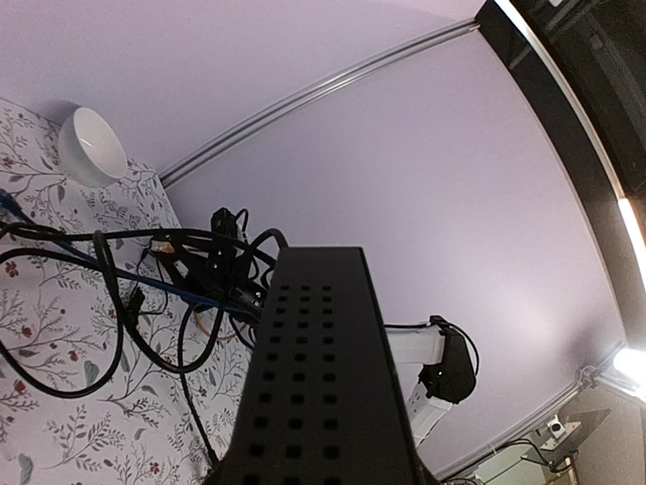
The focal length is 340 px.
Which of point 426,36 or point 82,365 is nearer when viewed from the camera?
point 82,365

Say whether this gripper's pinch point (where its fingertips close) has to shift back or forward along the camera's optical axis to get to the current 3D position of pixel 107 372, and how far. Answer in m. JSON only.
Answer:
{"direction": "forward", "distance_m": 0.196}

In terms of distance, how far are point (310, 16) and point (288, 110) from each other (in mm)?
291

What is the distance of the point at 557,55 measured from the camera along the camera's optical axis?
155.0cm

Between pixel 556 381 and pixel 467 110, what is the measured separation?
31.08 inches

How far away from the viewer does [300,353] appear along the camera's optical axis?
6.5 cm

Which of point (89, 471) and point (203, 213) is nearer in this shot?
point (89, 471)

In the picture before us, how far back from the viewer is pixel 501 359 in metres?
0.766

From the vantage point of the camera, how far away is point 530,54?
6.259ft

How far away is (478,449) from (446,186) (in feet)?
2.345

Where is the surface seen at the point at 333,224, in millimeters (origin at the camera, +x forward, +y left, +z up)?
(787, -31, 29)

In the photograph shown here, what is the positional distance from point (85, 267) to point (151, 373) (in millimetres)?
151

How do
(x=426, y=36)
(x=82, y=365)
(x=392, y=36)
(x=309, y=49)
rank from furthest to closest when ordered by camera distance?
1. (x=426, y=36)
2. (x=392, y=36)
3. (x=309, y=49)
4. (x=82, y=365)

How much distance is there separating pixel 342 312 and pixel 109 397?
1.062 feet

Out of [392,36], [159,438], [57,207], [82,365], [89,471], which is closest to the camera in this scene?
[89,471]

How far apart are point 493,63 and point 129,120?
3.004 feet

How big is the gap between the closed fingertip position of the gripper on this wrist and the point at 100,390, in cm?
29.3

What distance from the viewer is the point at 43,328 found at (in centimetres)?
23.7

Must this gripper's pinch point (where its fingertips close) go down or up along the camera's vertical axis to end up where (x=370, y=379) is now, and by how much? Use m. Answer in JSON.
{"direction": "up", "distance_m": 0.026}

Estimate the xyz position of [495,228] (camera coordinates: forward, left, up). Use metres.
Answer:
(0.786, -0.438, 0.022)

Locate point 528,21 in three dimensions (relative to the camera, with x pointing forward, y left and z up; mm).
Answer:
(1574, -1295, 1340)

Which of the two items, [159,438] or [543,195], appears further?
[543,195]

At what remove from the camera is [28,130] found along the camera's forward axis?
0.318 m

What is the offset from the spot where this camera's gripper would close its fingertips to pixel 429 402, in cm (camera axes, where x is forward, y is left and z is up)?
(38.6, -17.2, -20.7)

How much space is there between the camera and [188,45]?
1.405 feet

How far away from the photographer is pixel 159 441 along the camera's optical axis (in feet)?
0.991

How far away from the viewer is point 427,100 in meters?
0.799
